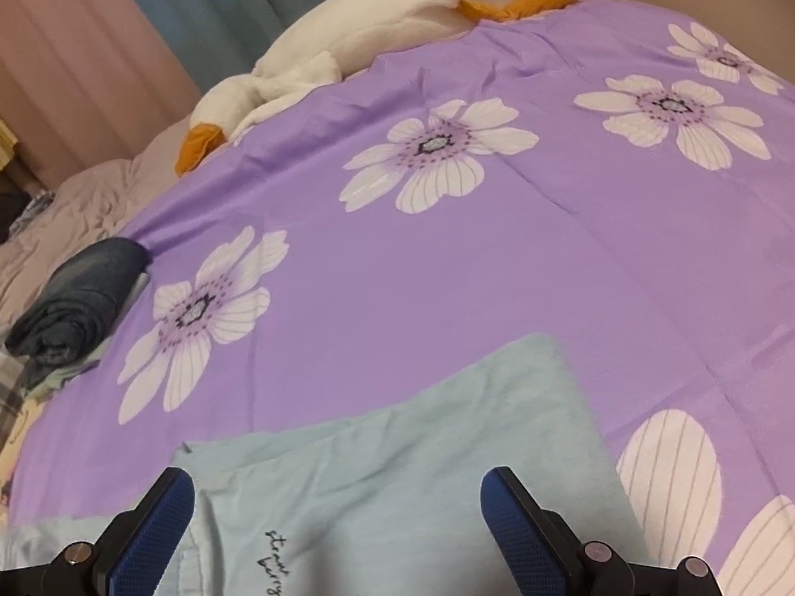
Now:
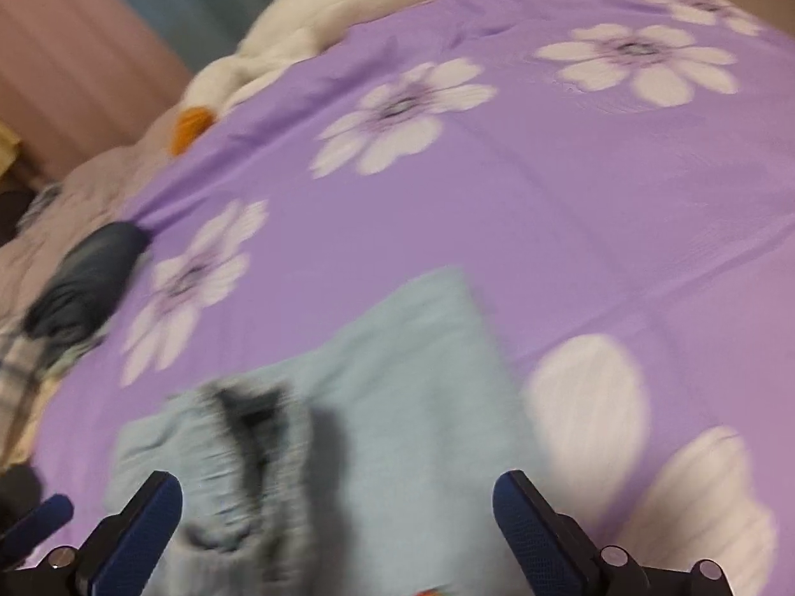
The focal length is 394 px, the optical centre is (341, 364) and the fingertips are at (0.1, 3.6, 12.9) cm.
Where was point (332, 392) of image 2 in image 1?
[411, 464]
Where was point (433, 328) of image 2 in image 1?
[535, 402]
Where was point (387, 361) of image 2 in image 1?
[478, 434]
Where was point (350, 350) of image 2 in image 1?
[435, 418]
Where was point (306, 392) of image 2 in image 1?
[379, 461]
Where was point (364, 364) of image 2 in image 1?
[453, 435]
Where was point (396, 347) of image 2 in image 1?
[490, 420]
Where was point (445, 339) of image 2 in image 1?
[548, 414]
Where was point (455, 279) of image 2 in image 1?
[551, 349]
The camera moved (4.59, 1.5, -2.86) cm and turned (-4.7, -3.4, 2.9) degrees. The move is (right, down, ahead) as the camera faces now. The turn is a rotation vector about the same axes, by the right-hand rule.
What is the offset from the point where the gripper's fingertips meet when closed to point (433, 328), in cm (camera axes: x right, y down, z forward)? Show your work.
In image 1: (535, 402)
Lens distortion: too large to triangulate
Depth ≈ 17.4 cm
Right of the camera = (x − centre x) × depth ÷ focal length = (433 − 341) × 17.4 ÷ 394 = 4.1 cm
Down from the camera = (y − centre y) × depth ÷ focal length = (328 − 364) × 17.4 ÷ 394 = -1.6 cm
From the fingertips = (right, down, depth) − fingertips = (4.1, -1.6, 17.4) − (0.1, 3.6, 12.9) = (4.0, -5.2, 4.5) cm
Is that point where the fingertips would close? no
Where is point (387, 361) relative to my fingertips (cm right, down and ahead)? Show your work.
In image 1: (478, 434)
Lens distortion: small
Without the rotation = (478, 434) rotated by (4.7, 3.4, -2.9) degrees = (506, 395)
Disparity in x = 506 − 387 = 119 px
Pixels from centre = 506 − 341 = 165 px
Depth = (focal length × move right − pixels from centre × move ahead) ÷ disparity = (394 × 4.59 − 165 × (-2.86)) ÷ 119 = (1808.46 − (-471.9)) ÷ 119 = 2280.36 ÷ 119 = 19.2 cm
Right of the camera = (x − centre x) × depth ÷ focal length = (387 − 341) × 19.2 ÷ 394 = 2.2 cm
Down from the camera = (y − centre y) × depth ÷ focal length = (361 − 364) × 19.2 ÷ 394 = -0.1 cm
From the fingertips = (right, down, depth) − fingertips = (2.2, -0.1, 19.2) − (0.1, 3.6, 12.9) = (2.1, -3.7, 6.3) cm
Is that point where the fingertips would close? no
